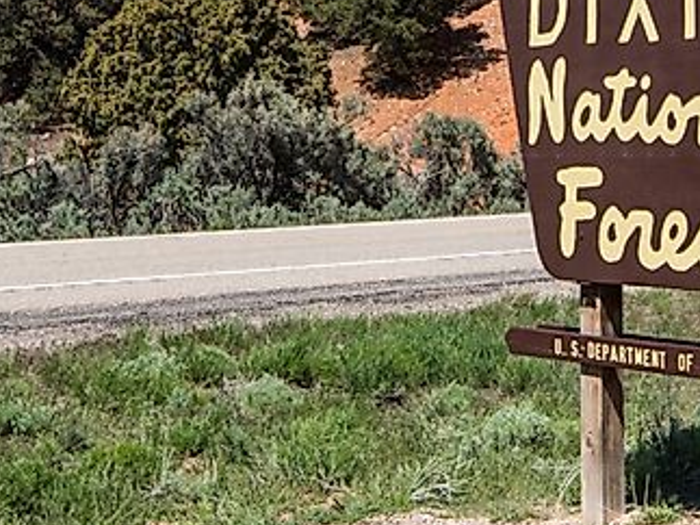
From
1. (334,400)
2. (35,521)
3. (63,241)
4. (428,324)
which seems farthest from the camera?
(63,241)

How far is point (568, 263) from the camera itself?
283 inches

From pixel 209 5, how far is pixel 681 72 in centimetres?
2584

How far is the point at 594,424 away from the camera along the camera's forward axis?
7149 millimetres

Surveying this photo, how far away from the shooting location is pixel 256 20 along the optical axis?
32.0 metres

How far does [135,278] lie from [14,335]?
3149 millimetres

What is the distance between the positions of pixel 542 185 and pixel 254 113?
628 inches

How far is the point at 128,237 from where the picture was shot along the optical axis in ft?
61.0

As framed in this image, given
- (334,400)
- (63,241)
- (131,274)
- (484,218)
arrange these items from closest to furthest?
(334,400) < (131,274) < (63,241) < (484,218)

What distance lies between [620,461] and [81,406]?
11.1ft

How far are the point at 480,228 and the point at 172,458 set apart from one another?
11899mm

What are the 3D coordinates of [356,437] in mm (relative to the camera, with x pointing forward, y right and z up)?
(8476, 37, -920)

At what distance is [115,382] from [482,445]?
232 centimetres

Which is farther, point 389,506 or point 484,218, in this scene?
point 484,218

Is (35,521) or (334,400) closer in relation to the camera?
(35,521)

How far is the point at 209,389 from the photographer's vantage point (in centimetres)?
962

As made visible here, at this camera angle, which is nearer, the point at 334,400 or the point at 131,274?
the point at 334,400

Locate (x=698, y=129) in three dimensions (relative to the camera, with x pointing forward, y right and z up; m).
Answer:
(6.62, 1.48, 0.56)

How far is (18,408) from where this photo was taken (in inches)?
339

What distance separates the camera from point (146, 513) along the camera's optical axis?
7285 millimetres

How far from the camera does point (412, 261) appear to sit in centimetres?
1577

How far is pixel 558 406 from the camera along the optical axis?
935cm

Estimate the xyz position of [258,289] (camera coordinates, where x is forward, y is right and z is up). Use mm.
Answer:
(13632, -779, -227)
